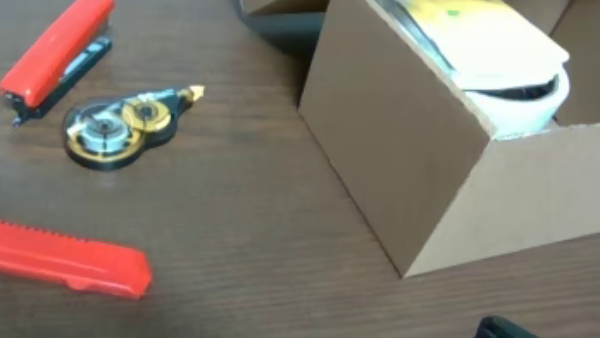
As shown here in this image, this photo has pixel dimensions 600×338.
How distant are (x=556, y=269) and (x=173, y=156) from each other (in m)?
0.217

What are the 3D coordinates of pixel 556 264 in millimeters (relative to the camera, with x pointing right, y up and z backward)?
(135, -51, -330)

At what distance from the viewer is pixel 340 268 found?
0.291 m

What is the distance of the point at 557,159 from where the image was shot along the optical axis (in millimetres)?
263

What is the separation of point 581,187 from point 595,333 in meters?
0.073

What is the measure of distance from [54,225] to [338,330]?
0.146 m

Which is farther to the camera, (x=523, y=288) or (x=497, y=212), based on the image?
(x=523, y=288)

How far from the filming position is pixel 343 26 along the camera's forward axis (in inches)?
12.12

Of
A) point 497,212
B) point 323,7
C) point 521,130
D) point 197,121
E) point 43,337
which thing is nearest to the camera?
point 43,337

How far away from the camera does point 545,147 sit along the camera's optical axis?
0.250m

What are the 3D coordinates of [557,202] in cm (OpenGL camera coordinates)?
(12.4, -1.6, -30.1)

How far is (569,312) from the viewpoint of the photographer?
309 mm

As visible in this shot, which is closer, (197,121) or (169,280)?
(169,280)

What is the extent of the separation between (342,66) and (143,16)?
18.3 centimetres

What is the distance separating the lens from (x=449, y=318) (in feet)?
0.942

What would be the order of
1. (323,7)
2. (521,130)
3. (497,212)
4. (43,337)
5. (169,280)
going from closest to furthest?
1. (43,337)
2. (169,280)
3. (497,212)
4. (521,130)
5. (323,7)

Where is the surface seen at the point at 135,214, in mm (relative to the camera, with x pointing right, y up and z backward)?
(-86, -24, -282)

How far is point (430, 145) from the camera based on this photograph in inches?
10.23

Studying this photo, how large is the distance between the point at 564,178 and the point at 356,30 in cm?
12.1

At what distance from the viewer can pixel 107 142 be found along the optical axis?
0.970 ft

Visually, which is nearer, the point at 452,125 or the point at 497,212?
the point at 452,125

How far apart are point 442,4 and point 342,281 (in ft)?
0.521

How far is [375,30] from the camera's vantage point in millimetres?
283
